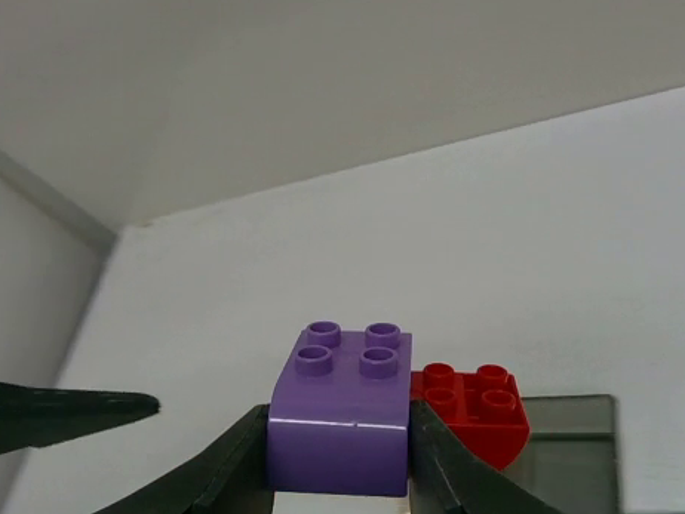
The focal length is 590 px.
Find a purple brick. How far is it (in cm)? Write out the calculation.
Pixel: (341, 409)
Edge pixels: (271, 406), (408, 411)
Size in pixels = sqrt((408 - 271)**2 + (411 - 406)**2) = 137 px
Actual size ~ 3.1 cm
Depth = focal length * actual size / size in pixels = 590 * 3.1 / 137 = 13.4 cm
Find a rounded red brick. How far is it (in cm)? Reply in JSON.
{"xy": [475, 409], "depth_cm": 16.9}
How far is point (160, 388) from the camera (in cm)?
71.4
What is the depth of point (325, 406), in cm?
13.1
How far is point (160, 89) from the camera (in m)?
0.671
